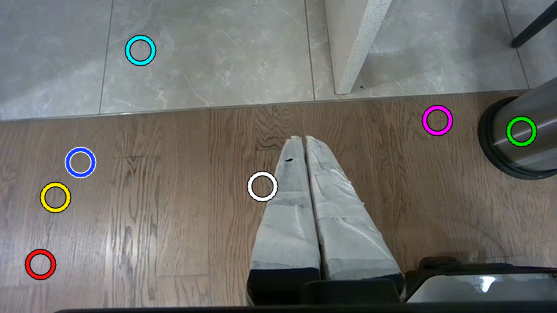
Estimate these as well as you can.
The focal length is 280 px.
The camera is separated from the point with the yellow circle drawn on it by 73 centimeters.
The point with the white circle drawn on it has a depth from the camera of 74 centimeters.
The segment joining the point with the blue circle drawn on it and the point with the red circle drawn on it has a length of 27 centimeters.
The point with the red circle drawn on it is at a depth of 70 centimeters.
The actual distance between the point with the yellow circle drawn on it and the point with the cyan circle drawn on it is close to 48 centimeters.
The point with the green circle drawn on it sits 65 centimeters from the camera.
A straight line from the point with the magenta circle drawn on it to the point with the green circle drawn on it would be 18 centimeters long.
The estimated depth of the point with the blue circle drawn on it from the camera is 76 centimeters.
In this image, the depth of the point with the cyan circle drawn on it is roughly 85 centimeters.
